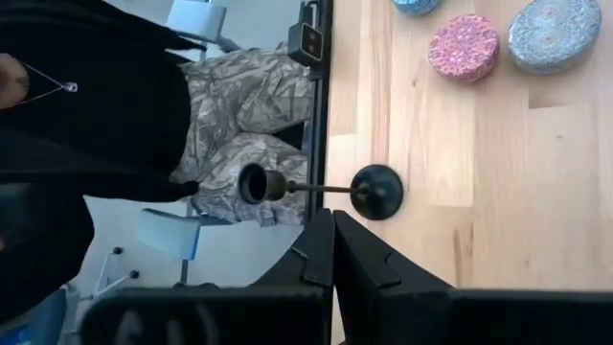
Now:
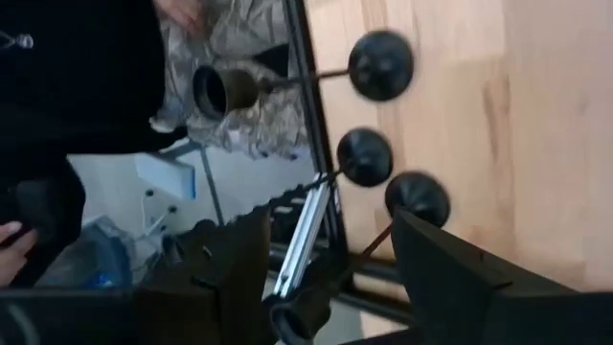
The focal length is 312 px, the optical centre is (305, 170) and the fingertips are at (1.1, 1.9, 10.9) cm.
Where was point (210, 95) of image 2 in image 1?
[250, 184]
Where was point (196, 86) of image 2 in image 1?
[242, 176]
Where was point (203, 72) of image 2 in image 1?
[251, 167]
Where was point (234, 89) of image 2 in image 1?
[273, 185]
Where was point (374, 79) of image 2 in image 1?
[369, 200]
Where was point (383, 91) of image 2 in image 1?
[375, 212]
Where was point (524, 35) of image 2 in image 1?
[486, 201]
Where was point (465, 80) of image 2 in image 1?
[441, 220]
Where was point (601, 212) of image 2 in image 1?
out of view
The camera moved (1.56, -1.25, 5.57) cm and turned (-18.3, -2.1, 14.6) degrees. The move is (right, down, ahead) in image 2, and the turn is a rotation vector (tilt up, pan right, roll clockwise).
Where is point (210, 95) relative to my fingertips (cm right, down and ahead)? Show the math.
Same point in image 1: (250, 184)
Lens distortion: small
Corrected for the turn = (250, 184) rotated by (18.3, 2.1, -14.6) degrees = (253, 96)
Disparity in x = 253 - 210 = 43 px
Pixels from centre = 253 - 305 = -52 px
Depth = (focal length · move right - pixels from centre · move ahead) / disparity = (312 · 1.56 - (-52) · 5.57) / 43 = (486.72 - (-289.64)) / 43 = 776.36 / 43 = 18.1 cm
Right of the camera = (x - centre x) · depth / focal length = (210 - 305) · 18.1 / 312 = -5.5 cm
Down from the camera = (y - centre y) · depth / focal length = (95 - 170) · 18.1 / 312 = -4.4 cm
Offset = (right, down, depth) - fingertips = (-5.5, -4.4, 18.1) - (1.1, 1.9, 10.9) = (-6.6, -6.3, 7.2) cm
Between the fingers? no
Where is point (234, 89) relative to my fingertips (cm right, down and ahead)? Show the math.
Same point in image 1: (273, 185)
Lens distortion: small
Corrected for the turn = (273, 185) rotated by (18.3, 2.1, -14.6) degrees = (276, 91)
Disparity in x = 276 - 234 = 42 px
Pixels from centre = 276 - 305 = -29 px
Depth = (focal length · move right - pixels from centre · move ahead) / disparity = (312 · 1.56 - (-29) · 5.57) / 42 = (486.72 - (-161.53)) / 42 = 648.25 / 42 = 15.4 cm
Right of the camera = (x - centre x) · depth / focal length = (234 - 305) · 15.4 / 312 = -3.5 cm
Down from the camera = (y - centre y) · depth / focal length = (89 - 170) · 15.4 / 312 = -4.0 cm
Offset = (right, down, depth) - fingertips = (-3.5, -4.0, 15.4) - (1.1, 1.9, 10.9) = (-4.6, -5.9, 4.5) cm
Between the fingers? no
